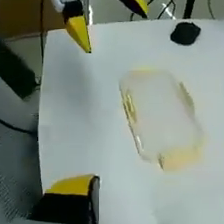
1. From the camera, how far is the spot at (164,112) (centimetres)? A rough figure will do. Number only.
35
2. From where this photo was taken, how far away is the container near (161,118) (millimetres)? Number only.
338
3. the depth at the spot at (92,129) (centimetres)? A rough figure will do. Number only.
33
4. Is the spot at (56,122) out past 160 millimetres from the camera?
Yes.
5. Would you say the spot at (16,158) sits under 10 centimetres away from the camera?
No.
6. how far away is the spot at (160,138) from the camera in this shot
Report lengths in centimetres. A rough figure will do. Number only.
31
